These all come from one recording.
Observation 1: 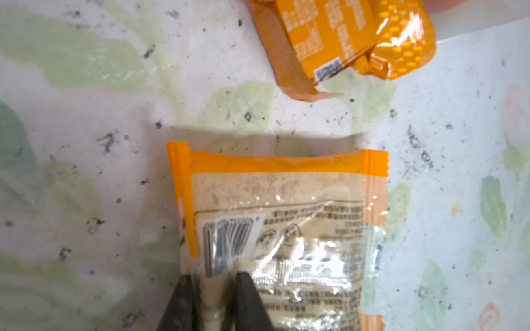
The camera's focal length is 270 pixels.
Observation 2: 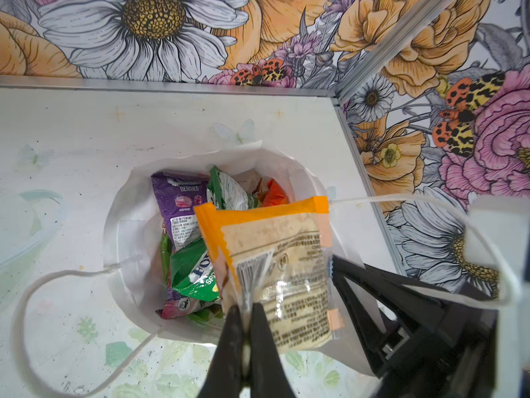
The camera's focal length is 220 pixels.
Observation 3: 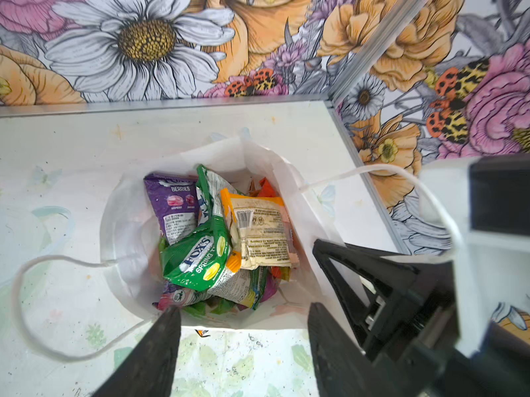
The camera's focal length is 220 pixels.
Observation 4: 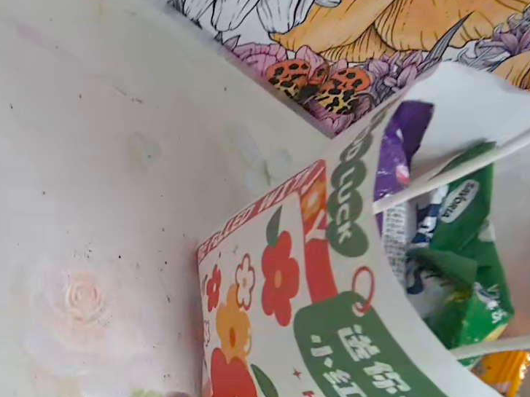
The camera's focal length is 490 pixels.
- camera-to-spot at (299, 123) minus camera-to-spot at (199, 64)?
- 5.6 inches.
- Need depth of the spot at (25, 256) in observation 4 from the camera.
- 12.3 inches.
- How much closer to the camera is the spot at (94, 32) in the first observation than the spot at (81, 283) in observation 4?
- 10.7 inches.
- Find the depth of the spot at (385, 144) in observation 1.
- 6.1 inches.
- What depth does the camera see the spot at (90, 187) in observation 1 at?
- 3.1 inches.
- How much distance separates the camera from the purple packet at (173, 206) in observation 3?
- 8.9 inches.
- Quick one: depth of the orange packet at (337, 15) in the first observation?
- 4.0 inches.
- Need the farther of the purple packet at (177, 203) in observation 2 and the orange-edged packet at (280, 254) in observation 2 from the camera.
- The purple packet.
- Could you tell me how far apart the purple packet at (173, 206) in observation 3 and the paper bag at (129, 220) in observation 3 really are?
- 1.8 inches.
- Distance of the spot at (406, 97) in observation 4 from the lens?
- 10.5 inches.
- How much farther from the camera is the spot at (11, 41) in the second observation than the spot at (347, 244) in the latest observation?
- 3.0 inches.
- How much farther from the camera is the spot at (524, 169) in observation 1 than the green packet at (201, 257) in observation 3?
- 1.7 inches.
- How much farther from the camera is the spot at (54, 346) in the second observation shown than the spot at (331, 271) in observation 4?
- 1.6 inches.
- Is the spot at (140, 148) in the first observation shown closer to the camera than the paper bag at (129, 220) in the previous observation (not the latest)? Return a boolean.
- True
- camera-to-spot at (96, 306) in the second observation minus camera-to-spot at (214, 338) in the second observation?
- 5.0 inches.
